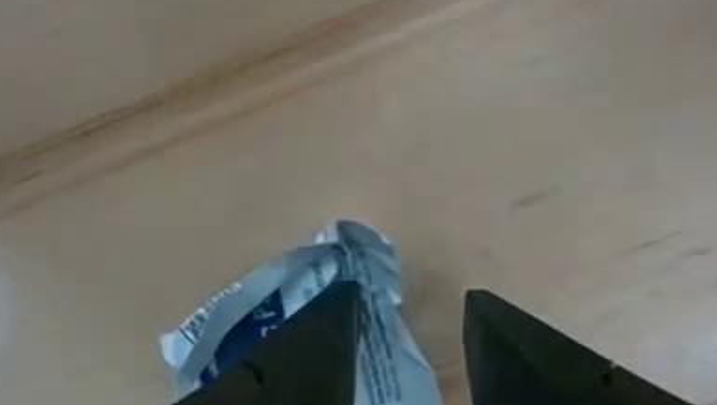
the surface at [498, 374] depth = 8.9 centimeters
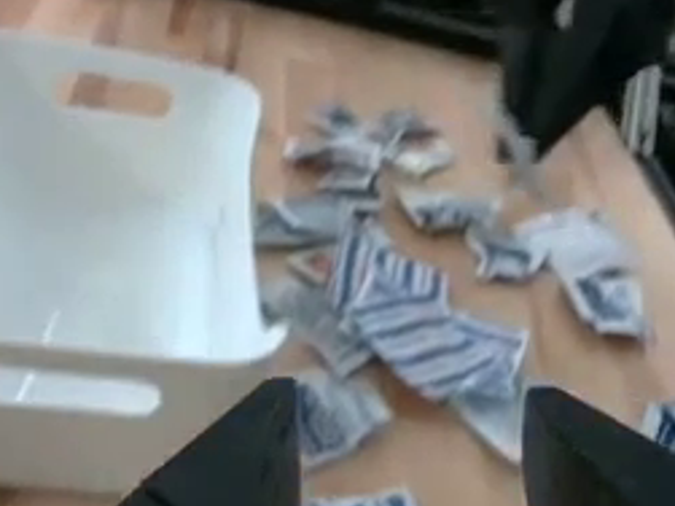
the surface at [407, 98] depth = 63.9 centimeters
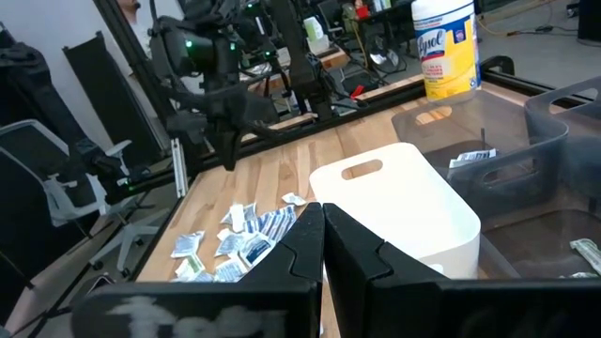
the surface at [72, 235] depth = 298.5 centimeters
